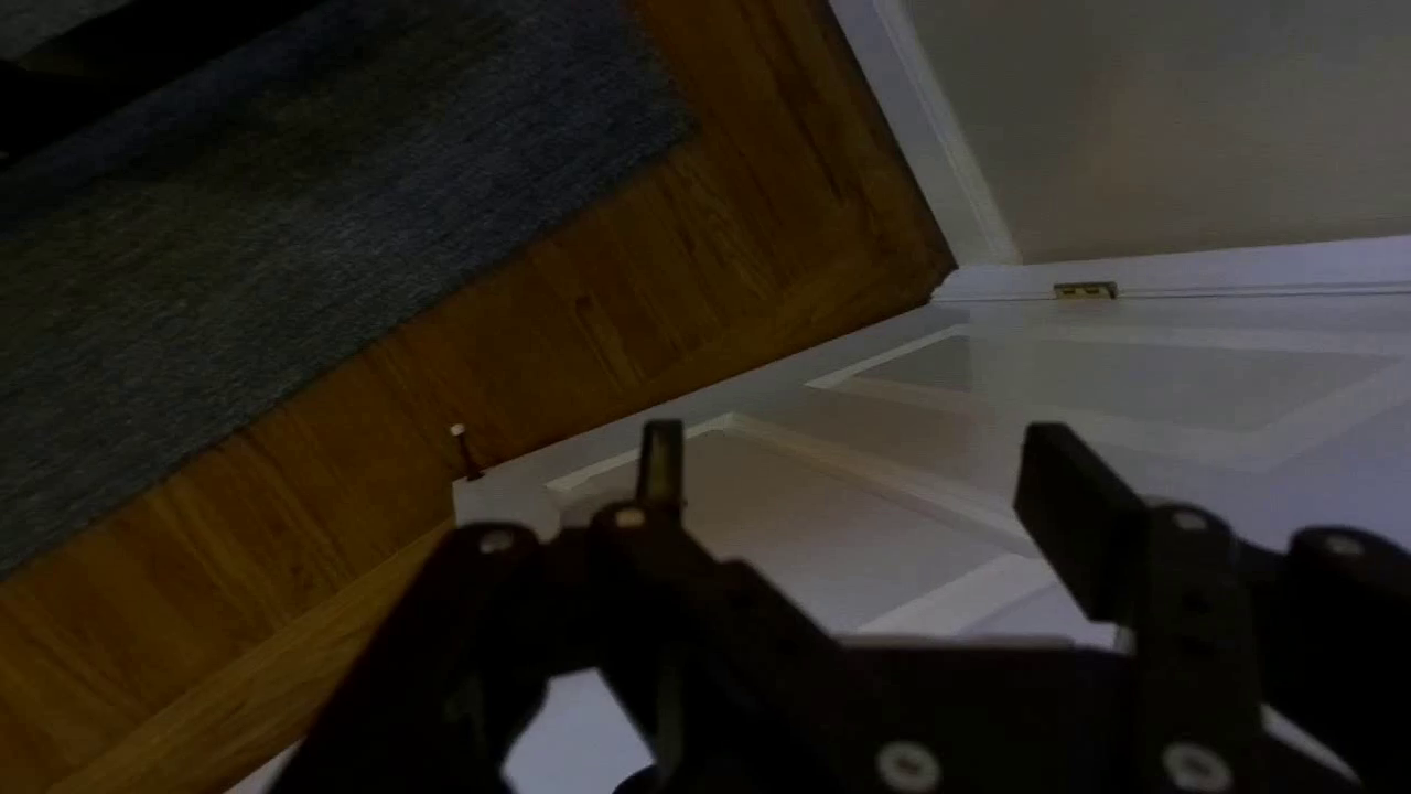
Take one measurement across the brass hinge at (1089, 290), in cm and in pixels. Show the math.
Physical size ≈ 8.9 cm
Edges: (1053, 290), (1118, 290)
Apparent size = 1118 - 1053 = 65 px
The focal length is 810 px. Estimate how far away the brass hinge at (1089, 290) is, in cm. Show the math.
Distance from the camera = focal length * physical size / apparent size = 810 * 8.9 / 65 = 110.9 cm
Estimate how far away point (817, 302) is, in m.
1.32
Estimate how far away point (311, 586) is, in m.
1.10
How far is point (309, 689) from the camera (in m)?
1.11
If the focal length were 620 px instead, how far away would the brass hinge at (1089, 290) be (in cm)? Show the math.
Distance from the camera = focal length * physical size / apparent size = 620 * 8.9 / 65 = 84.9 cm
